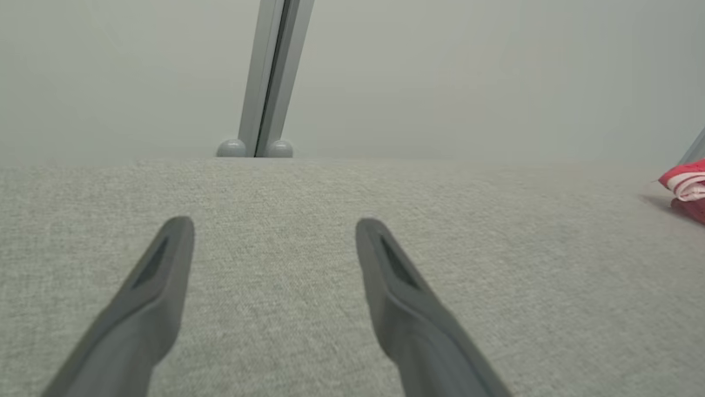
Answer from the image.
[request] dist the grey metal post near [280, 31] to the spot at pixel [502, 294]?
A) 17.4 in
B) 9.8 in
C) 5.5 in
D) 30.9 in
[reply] A)
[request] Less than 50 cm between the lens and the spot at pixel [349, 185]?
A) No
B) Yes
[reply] B)
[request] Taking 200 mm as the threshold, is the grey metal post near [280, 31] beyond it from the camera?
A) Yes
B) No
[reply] A)
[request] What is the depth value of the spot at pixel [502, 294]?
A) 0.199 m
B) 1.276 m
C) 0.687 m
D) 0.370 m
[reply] A)
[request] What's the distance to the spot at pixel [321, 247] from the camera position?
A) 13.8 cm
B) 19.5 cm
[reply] B)
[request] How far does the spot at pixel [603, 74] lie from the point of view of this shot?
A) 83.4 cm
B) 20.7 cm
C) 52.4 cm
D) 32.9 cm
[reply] A)
